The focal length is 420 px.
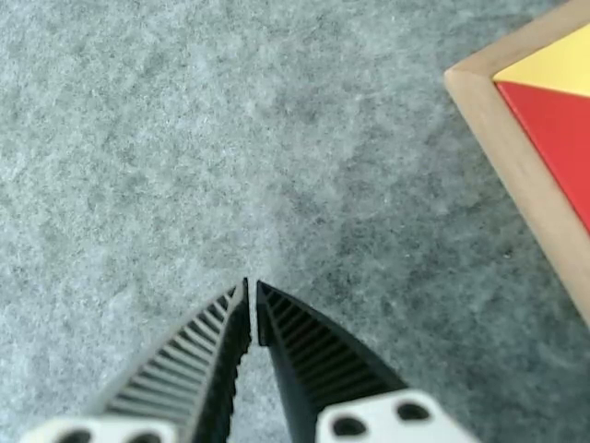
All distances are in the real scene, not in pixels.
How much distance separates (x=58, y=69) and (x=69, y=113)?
2.5 cm

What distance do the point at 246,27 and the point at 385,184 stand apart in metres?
0.087

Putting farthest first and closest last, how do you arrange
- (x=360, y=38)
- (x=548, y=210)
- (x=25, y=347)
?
(x=25, y=347)
(x=360, y=38)
(x=548, y=210)

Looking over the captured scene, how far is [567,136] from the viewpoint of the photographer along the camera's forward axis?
4.79 inches

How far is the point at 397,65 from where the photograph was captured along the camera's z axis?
0.474 feet

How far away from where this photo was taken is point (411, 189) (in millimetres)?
138

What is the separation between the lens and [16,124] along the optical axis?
0.204 m

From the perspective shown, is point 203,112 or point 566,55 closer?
point 566,55

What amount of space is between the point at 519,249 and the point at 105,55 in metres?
0.188

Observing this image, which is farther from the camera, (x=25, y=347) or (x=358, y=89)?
(x=25, y=347)

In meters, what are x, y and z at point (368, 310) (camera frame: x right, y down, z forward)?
(0.025, 0.029, 0.140)

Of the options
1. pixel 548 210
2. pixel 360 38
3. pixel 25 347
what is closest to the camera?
pixel 548 210

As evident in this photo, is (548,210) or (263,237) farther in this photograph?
(263,237)

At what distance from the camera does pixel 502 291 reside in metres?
0.127

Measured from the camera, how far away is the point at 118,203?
178 millimetres

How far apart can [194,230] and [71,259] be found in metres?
0.063

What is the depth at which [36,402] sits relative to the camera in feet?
0.597

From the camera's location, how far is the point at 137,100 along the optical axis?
182mm

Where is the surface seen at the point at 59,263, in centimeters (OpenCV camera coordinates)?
(-10.3, 1.7, 18.5)

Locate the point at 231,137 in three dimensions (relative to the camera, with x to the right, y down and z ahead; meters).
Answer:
(-0.024, -0.035, 0.164)

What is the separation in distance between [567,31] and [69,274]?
0.674 ft

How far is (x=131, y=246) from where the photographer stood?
6.82 inches

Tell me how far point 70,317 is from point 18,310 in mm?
30
